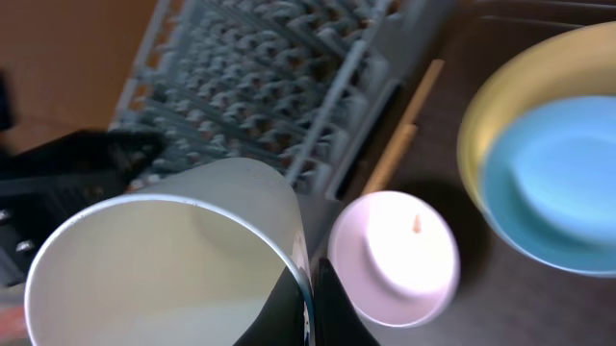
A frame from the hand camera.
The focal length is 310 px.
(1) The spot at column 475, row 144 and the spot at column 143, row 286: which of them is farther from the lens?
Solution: spot at column 475, row 144
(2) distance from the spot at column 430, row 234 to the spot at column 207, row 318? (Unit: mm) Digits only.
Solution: 236
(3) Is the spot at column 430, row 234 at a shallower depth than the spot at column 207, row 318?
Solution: Nope
